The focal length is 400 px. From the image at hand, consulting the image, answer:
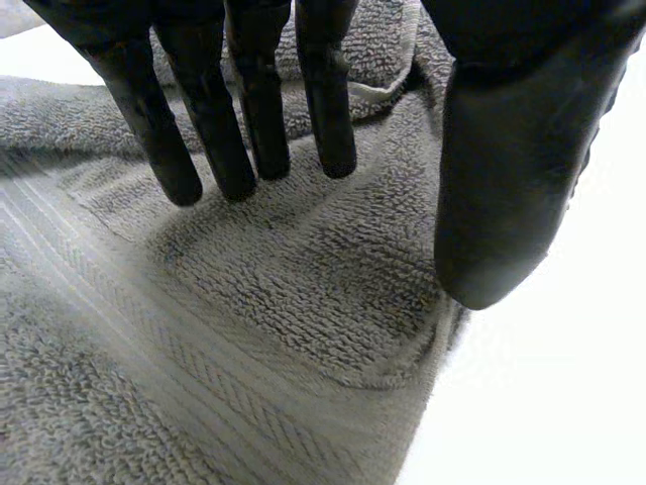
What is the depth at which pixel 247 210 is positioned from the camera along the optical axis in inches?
6.47

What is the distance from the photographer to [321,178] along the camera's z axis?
0.169 m

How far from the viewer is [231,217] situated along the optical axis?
0.535 feet

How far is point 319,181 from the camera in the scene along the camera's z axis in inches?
6.61

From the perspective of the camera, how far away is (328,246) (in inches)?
5.68

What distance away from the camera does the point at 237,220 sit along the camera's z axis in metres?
0.161

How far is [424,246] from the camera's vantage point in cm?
13.6

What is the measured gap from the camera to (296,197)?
0.540 feet

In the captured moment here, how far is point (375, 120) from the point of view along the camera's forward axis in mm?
177
